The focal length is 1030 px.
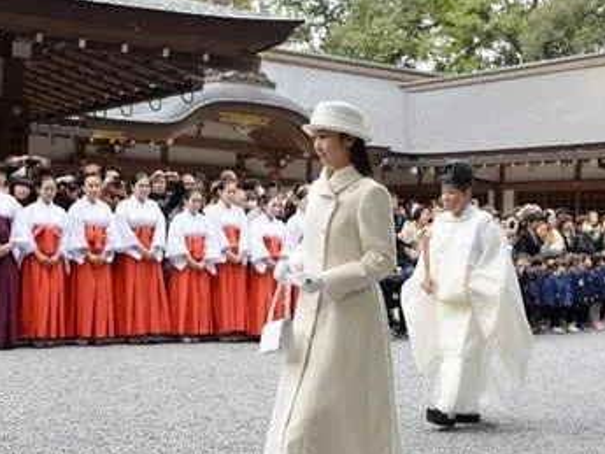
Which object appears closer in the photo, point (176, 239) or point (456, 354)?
point (456, 354)

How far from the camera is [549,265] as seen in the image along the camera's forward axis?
1412cm

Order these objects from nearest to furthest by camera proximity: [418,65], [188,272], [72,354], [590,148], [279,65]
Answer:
[72,354] < [188,272] < [590,148] < [279,65] < [418,65]

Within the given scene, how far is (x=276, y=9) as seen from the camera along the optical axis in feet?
124

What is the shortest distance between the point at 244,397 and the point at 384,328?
3.43m

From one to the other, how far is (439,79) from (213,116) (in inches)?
433

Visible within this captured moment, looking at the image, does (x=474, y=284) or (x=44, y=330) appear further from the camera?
(x=44, y=330)

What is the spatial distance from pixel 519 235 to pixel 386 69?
15.2m

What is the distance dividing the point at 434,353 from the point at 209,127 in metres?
14.6

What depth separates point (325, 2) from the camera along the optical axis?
3735 centimetres

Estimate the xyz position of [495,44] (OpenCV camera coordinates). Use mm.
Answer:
(7027, -6644, 37316)

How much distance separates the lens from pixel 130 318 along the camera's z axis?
10.8 meters

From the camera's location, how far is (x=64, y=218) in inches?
402

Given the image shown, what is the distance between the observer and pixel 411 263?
1263 cm

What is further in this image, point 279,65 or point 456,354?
point 279,65

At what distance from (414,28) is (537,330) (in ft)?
77.5

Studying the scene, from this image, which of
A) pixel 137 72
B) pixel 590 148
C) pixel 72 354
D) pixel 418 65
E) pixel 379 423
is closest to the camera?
pixel 379 423

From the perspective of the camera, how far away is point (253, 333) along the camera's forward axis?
11.7m

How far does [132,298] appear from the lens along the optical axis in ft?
35.4

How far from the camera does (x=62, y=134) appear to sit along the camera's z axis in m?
18.2

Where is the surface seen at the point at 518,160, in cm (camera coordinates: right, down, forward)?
(442, -137, 2100)

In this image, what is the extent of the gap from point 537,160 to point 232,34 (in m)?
10.8

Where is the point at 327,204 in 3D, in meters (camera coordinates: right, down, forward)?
(0.10, -0.09, 3.98)
